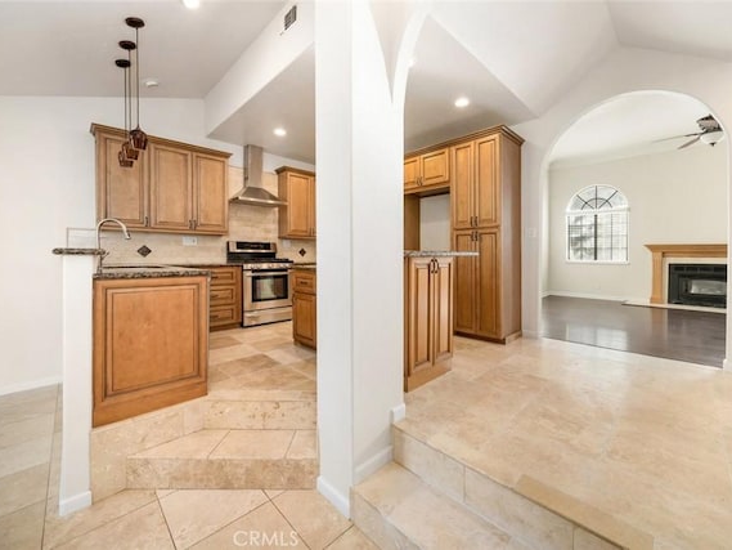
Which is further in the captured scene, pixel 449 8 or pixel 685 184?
pixel 685 184

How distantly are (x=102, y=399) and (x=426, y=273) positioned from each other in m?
2.15

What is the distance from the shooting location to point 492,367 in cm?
272

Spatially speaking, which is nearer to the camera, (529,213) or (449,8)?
(449,8)

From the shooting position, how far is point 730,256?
264 centimetres

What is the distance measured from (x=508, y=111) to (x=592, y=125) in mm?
2888

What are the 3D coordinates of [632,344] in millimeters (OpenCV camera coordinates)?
(2916, 760, 3498)

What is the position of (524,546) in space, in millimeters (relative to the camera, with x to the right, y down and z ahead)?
(628, 1079, 1266)

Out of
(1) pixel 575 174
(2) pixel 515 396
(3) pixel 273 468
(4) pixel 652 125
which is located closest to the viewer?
(3) pixel 273 468

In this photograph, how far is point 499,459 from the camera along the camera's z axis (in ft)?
4.90

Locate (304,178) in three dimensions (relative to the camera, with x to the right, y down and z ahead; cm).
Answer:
(-101, -158, 518)

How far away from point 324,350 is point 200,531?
1.02m

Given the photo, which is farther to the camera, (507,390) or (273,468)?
(507,390)

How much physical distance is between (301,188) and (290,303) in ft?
6.18

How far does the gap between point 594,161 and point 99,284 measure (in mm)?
9104

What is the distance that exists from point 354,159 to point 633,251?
7931 mm

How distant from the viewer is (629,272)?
22.9ft

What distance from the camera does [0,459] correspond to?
2.01 metres

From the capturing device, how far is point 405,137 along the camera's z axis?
441 cm

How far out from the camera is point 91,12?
2258 mm

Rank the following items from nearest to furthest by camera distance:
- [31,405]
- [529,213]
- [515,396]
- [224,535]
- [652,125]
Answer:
[224,535], [515,396], [31,405], [529,213], [652,125]

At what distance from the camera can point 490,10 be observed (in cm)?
231

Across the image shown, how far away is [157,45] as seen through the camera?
2.78 metres
